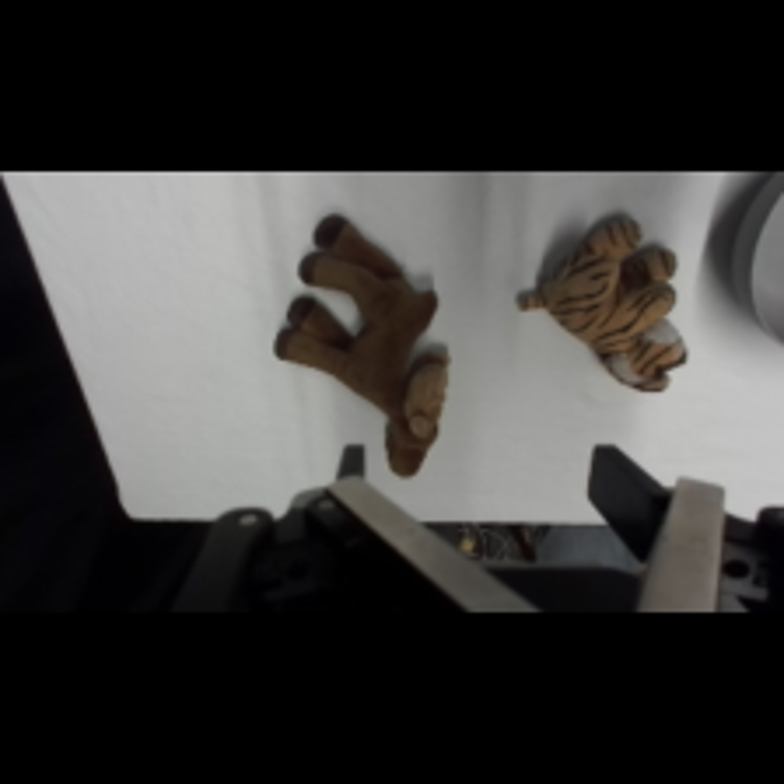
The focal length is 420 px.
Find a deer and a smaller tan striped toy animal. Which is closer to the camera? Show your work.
Deer: at (369, 334), depth ≈ 35.4 cm
Smaller tan striped toy animal: at (614, 302), depth ≈ 32.1 cm
Compare the depths: 32.1 < 35.4
Closer: smaller tan striped toy animal
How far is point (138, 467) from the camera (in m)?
0.495
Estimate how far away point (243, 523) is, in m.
0.099
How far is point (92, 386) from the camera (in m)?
0.455
